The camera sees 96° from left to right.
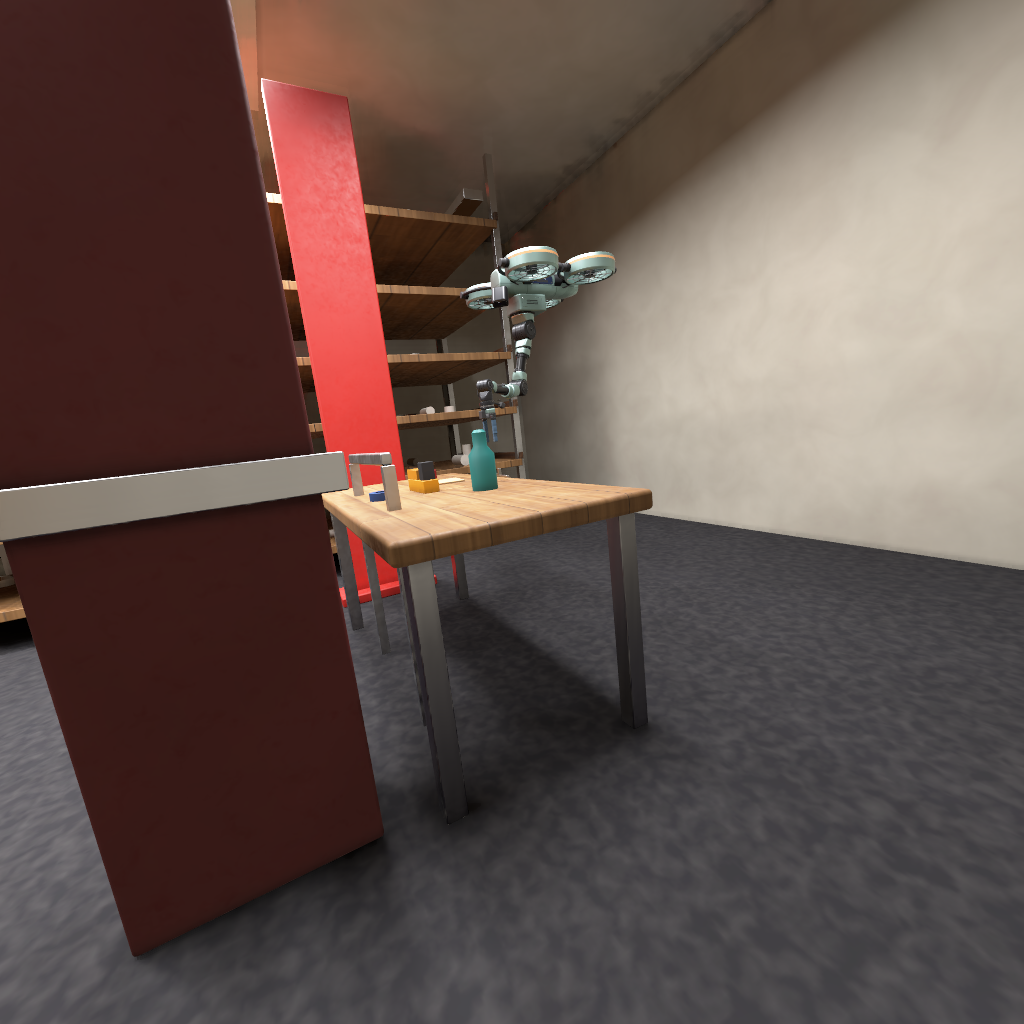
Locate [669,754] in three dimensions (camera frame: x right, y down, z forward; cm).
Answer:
(44.4, 68.4, 129.0)

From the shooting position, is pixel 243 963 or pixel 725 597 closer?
pixel 243 963

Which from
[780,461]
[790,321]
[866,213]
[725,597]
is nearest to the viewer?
[725,597]

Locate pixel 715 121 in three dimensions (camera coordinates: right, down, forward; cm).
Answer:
(141.3, -271.1, 317.7)

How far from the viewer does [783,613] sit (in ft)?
6.78

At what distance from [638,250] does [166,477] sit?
4225 mm

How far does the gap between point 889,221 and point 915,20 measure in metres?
0.87

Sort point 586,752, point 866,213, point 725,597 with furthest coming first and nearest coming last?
point 866,213, point 725,597, point 586,752

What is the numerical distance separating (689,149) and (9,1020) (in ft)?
16.22

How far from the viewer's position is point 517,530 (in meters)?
1.09

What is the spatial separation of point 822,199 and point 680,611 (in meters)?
2.58

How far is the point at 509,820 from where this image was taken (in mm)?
1131

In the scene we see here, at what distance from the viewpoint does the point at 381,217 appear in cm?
337.7

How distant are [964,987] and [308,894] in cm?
119.6

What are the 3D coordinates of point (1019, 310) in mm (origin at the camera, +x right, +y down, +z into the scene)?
(2323, -923, 2095)

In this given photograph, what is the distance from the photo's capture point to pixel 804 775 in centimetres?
116.6

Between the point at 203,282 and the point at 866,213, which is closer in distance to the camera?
the point at 203,282

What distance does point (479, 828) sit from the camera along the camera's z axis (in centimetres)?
111.8

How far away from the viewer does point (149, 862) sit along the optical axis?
0.90 meters

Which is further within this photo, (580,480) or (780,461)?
(580,480)

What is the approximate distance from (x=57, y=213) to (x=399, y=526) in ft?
2.63

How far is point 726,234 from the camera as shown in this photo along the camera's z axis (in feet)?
10.67

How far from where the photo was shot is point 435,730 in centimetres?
109.2
